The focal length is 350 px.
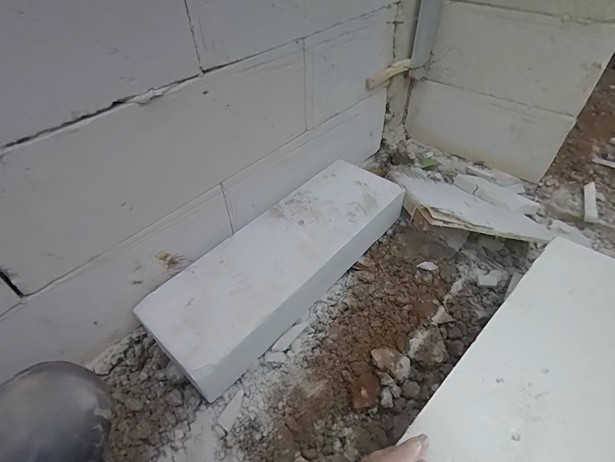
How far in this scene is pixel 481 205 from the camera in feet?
2.922

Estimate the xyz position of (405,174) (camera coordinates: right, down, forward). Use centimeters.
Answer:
(28.9, -16.6, 103.4)

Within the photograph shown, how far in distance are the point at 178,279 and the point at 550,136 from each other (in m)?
0.983

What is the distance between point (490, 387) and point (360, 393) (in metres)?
0.244

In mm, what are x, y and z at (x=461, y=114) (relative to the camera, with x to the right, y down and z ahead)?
(449, -341, 1027)

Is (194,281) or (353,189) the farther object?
(353,189)

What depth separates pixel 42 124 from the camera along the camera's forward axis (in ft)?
1.422

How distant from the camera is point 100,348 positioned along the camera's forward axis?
662 mm

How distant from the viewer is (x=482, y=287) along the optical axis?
75.0cm

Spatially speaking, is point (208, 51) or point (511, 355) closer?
point (511, 355)

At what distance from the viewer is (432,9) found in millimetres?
877

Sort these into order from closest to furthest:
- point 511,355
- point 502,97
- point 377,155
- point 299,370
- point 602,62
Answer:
point 511,355, point 299,370, point 602,62, point 502,97, point 377,155

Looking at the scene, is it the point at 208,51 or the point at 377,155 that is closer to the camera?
the point at 208,51

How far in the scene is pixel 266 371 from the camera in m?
0.656

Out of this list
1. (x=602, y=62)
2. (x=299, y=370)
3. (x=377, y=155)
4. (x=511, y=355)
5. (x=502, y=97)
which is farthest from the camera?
(x=377, y=155)

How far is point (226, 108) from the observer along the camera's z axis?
0.626 metres

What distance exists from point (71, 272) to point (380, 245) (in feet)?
2.062

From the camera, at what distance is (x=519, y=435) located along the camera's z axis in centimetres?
38.0

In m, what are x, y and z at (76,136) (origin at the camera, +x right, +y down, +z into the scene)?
(-0.308, -0.125, 0.467)

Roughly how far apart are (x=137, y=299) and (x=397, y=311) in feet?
1.699

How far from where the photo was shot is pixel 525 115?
3.040 ft

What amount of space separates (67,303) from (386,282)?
1.980 ft

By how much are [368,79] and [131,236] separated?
674 millimetres
